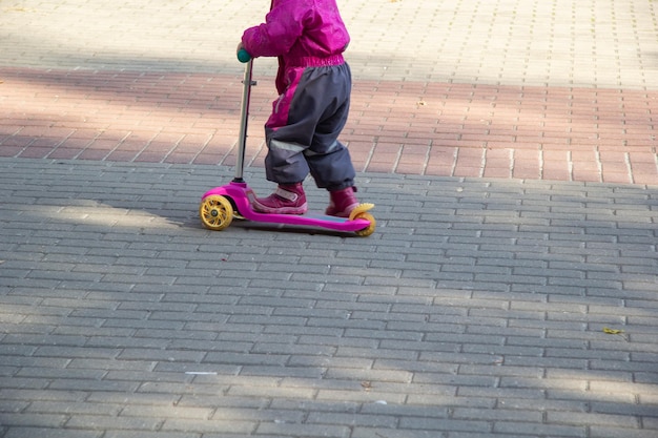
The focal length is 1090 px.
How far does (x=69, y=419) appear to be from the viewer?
4.06 metres

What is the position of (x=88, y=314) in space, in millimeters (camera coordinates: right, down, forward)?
(-1116, 444, 5074)

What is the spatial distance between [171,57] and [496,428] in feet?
24.6

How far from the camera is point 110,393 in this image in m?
4.27

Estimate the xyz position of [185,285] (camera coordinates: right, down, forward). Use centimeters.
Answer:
(-72, 33, 545)

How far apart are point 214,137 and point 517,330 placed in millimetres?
3768

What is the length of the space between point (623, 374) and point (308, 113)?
2.35 meters

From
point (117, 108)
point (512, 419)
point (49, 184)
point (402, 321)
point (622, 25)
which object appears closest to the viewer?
point (512, 419)

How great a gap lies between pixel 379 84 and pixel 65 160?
128 inches

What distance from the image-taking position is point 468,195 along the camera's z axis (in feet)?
22.6

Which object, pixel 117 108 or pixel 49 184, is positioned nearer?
pixel 49 184

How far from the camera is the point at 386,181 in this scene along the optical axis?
7180 mm

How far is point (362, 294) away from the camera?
535cm

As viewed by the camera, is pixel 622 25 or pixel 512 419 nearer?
pixel 512 419

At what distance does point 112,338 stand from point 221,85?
510cm

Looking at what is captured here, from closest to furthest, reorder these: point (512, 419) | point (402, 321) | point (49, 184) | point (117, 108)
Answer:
point (512, 419) → point (402, 321) → point (49, 184) → point (117, 108)

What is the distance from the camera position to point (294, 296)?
5.30 m

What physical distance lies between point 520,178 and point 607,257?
58.4 inches

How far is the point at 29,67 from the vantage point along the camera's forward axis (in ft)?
33.5

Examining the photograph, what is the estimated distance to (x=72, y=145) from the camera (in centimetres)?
793

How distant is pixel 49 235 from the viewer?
20.2ft

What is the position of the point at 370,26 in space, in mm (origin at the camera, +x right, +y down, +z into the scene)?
(474, -2197, 12477)

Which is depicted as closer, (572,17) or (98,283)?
(98,283)
